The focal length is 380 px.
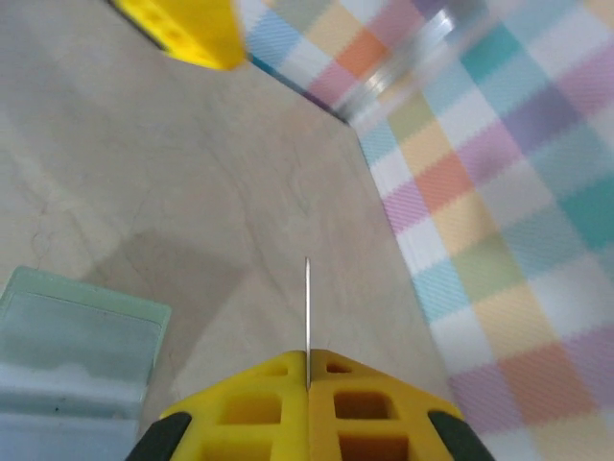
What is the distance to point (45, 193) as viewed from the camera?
0.297 meters

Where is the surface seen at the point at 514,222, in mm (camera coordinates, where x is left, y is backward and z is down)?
(-324, -573, -15)

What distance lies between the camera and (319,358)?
8.6 centimetres

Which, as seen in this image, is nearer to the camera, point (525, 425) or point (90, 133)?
point (90, 133)

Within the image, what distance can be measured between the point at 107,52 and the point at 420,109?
0.564 metres

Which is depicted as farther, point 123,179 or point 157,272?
point 123,179

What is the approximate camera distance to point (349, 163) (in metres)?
0.743

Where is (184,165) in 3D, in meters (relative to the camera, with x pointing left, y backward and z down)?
(0.132, -0.422, -0.074)

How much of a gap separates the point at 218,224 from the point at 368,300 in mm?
251

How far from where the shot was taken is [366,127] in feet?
2.779

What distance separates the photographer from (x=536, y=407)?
496mm

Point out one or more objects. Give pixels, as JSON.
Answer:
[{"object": "thin credit card", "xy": [307, 317]}]

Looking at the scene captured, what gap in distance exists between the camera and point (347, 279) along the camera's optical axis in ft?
1.743

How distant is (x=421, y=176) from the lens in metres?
0.711

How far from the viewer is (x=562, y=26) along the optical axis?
0.593 meters

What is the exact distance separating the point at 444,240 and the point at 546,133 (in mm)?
223

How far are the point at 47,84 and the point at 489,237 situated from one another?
60.7 centimetres

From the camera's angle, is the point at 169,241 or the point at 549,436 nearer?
the point at 169,241
